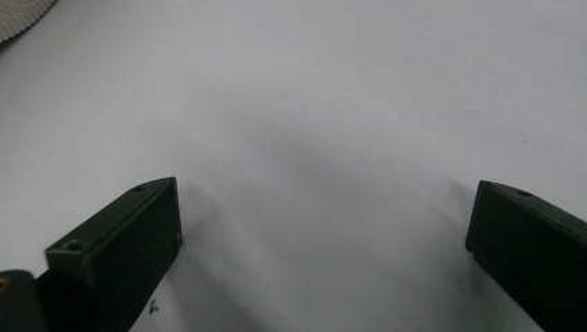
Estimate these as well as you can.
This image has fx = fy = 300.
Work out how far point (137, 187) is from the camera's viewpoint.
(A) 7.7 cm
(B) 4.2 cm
A
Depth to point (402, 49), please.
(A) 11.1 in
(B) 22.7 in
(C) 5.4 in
C
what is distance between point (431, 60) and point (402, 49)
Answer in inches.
0.5 in
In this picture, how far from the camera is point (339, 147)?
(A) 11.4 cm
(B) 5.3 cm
A
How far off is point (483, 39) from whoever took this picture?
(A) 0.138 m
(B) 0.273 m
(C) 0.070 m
A
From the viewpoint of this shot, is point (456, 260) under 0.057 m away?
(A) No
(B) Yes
A
